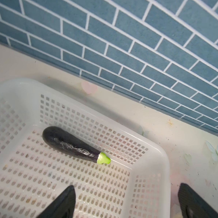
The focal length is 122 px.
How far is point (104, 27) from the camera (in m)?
0.30
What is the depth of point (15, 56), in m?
0.35
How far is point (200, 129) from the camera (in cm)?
56.1
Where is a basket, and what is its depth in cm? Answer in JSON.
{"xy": [145, 192], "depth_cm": 26.8}
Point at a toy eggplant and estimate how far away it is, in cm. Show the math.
Location: (70, 144)
Opposite edges: (43, 130), (105, 163)
Apparent size = √((105 - 43)² + (163 - 130)²) = 70 px
Actual size ≈ 15.4 cm
Distance = focal length · actual size / apparent size = 122 · 15.4 / 70 = 26.8 cm
